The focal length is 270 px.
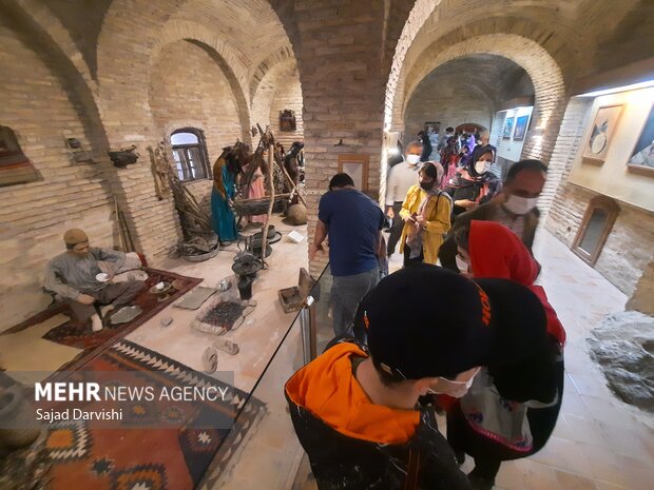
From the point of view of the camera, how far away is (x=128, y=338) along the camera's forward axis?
142 inches

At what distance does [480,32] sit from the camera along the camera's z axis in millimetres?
6129

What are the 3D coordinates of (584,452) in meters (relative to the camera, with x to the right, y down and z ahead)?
(2.05, 1.66, 2.14)

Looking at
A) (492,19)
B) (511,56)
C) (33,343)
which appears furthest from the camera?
(511,56)

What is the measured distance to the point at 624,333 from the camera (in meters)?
3.02

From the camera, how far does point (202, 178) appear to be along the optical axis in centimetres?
728

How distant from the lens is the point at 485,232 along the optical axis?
1469 mm

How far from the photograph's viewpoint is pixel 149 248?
5.52 meters

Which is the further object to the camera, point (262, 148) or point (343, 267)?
point (262, 148)

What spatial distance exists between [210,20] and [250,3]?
98 cm

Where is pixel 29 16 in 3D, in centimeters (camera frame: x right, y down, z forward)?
(-403, -310, 363)

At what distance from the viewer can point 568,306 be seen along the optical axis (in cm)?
393

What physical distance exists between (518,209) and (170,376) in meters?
3.86

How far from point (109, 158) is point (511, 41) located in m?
8.99

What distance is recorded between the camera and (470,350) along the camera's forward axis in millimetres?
702

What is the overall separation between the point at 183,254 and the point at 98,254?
1.74 meters

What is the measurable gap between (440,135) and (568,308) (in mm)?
14104

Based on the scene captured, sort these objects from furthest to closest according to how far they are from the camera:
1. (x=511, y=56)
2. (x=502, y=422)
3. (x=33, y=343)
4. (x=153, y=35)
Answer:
1. (x=511, y=56)
2. (x=153, y=35)
3. (x=33, y=343)
4. (x=502, y=422)

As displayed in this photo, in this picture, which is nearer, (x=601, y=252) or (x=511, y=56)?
(x=601, y=252)

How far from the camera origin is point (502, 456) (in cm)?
147

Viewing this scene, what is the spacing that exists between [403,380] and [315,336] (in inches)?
60.2

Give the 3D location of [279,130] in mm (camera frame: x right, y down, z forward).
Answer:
(-1686, -4038, 9438)

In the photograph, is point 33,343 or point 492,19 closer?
point 33,343
